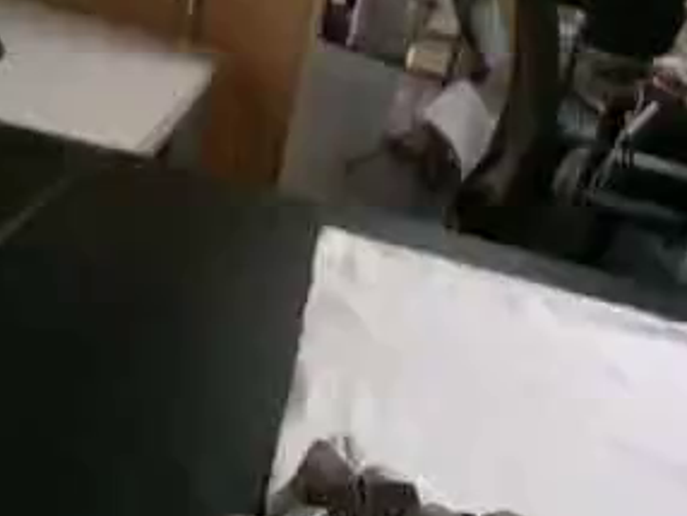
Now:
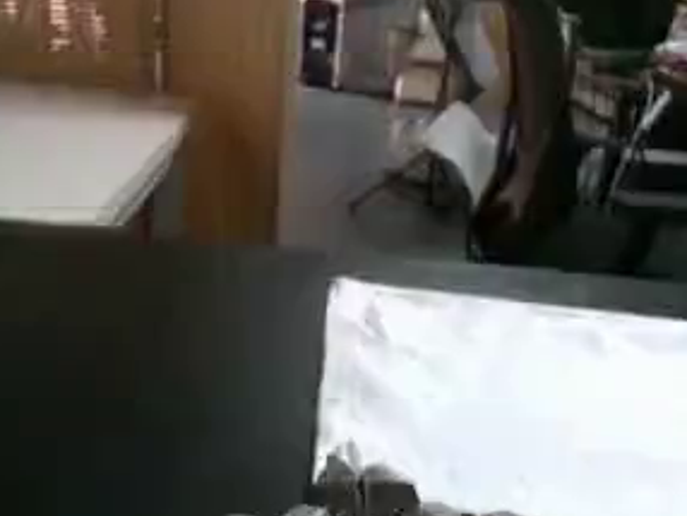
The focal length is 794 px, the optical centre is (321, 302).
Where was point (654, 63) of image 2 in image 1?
[649, 74]
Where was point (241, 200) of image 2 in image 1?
[250, 147]
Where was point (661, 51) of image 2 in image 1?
[657, 64]
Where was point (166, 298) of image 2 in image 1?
[193, 218]
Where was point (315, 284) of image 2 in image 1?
[308, 231]
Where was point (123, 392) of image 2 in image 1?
[161, 277]
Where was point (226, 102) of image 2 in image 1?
[250, 57]
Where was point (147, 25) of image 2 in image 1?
out of view
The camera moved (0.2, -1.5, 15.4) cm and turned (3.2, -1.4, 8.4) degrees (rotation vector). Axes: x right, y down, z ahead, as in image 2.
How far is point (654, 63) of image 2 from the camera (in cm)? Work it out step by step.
Match in image 1: (649, 74)
Lens distortion: small
Without the rotation = (649, 74) rotated by (-3.2, 1.4, -8.4) degrees = (633, 73)
Parallax in x = 633 - 654 = -21 px
Pixels from centre = 633 - 321 = 312 px
Depth = (focal length * move right - pixels from centre * move ahead) / parallax = (794 * 0.2 - 312 * 15.4) / (-21) = (158.8 - 4804.8) / (-21) = -4646 / (-21) = 221.2 cm
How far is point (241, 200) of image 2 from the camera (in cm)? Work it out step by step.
Match in image 1: (250, 147)
Lens distortion: small
Without the rotation = (250, 147) rotated by (-3.2, 1.4, -8.4) degrees = (252, 203)
Parallax in x = 252 - 241 = 11 px
Pixels from centre = 252 - 321 = -69 px
Depth = (focal length * move right - pixels from centre * move ahead) / parallax = (794 * 0.2 - (-69) * 15.4) / 11 = (158.8 - (-1062.6)) / 11 = 1221.4 / 11 = 111.0 cm
